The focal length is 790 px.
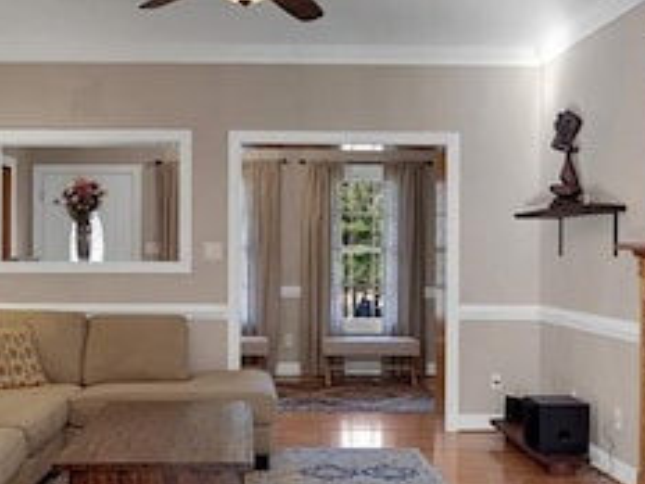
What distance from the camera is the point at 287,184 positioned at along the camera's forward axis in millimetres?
8312

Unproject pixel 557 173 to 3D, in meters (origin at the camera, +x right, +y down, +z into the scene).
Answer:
(1.55, -0.45, 5.39)

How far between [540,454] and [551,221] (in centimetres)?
160

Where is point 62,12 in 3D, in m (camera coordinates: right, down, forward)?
(-1.56, -1.37, 4.61)

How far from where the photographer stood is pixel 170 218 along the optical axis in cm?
763

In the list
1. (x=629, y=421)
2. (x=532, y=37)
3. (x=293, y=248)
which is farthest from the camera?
(x=293, y=248)

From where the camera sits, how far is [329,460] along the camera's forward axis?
15.7 ft

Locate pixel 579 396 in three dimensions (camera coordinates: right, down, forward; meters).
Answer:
(1.57, 0.96, 4.97)

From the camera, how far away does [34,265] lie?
5.33 metres

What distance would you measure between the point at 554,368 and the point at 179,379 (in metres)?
2.49

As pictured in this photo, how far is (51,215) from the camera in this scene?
7513mm

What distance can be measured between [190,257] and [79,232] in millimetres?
1571

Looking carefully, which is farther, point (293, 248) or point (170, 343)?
point (293, 248)

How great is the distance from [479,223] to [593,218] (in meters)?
0.93

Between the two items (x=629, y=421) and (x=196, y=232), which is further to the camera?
(x=196, y=232)

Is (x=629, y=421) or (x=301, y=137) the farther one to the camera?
(x=301, y=137)

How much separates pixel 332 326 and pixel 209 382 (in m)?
3.44

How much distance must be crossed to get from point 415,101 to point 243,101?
121 cm

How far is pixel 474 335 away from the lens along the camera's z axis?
5.59 m

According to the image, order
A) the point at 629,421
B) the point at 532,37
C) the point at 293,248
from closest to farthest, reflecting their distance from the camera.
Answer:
the point at 629,421, the point at 532,37, the point at 293,248

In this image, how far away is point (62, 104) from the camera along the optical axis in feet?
17.6

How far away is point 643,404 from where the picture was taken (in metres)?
4.10

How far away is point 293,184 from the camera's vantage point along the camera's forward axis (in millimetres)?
8308
